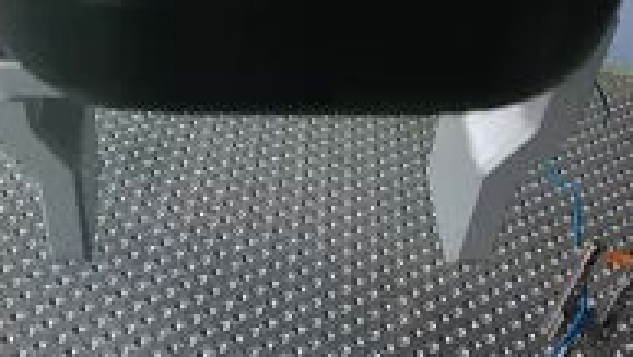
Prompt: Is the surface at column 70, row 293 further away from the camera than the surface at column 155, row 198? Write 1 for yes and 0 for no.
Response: 0

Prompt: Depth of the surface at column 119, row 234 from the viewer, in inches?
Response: 27.4 inches.

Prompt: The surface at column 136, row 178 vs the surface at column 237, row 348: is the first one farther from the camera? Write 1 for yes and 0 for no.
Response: 1

